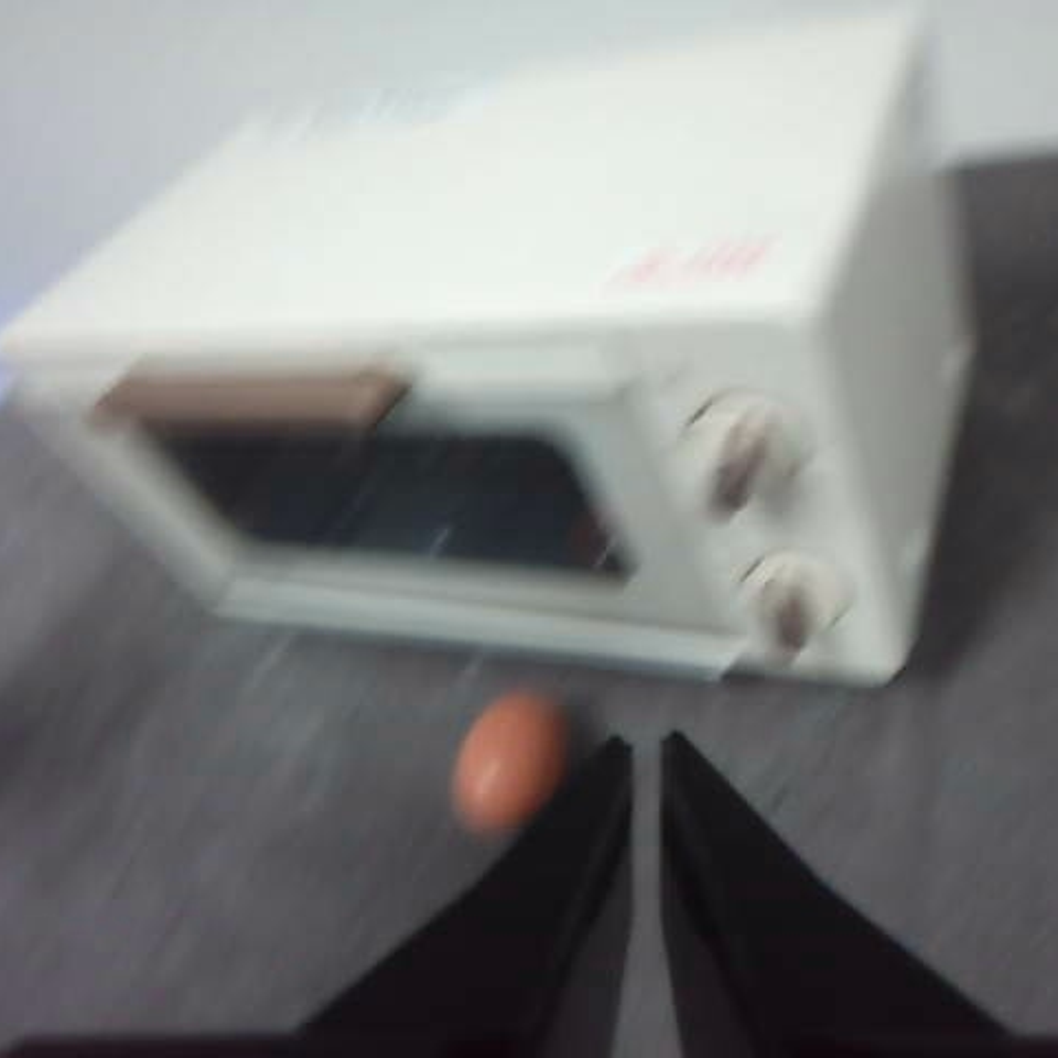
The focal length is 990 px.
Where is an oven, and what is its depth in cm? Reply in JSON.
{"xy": [512, 364], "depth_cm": 31.7}
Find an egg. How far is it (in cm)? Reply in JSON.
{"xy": [508, 763], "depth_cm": 39.5}
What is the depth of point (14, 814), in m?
0.504
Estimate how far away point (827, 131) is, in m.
0.328
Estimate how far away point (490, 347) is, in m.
0.313
